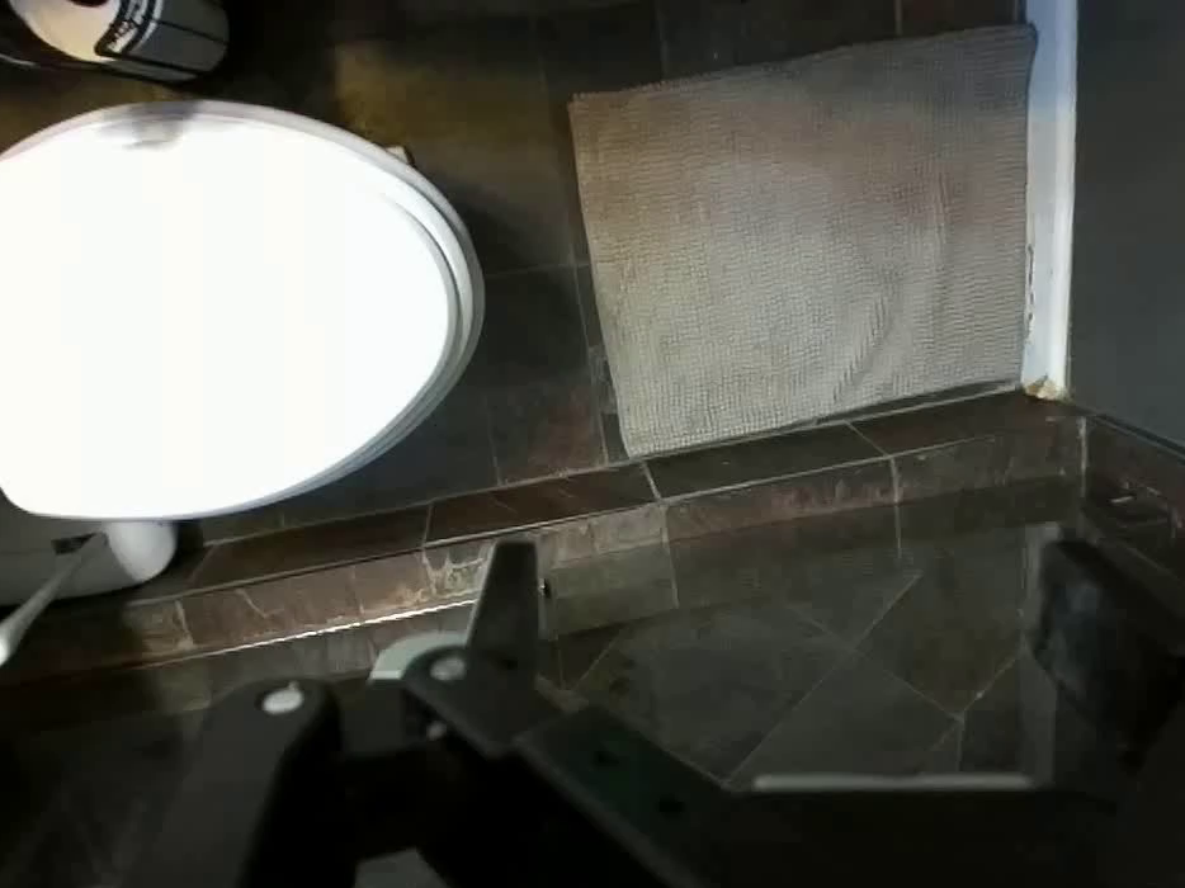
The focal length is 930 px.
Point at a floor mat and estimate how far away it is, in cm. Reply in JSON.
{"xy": [812, 240], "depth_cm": 124.0}
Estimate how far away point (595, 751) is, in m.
0.093
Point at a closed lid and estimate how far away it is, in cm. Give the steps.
Location: (189, 317)
Edges: (136, 104), (244, 510)
Span in pixels = √((244 - 136)² + (510 - 104)²) = 420 px
Real span ≈ 36.2 cm
Distance = focal length × real span / span in pixels = 930 × 36.2 / 420 = 80.2 cm
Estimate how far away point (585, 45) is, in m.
1.144
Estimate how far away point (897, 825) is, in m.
0.091
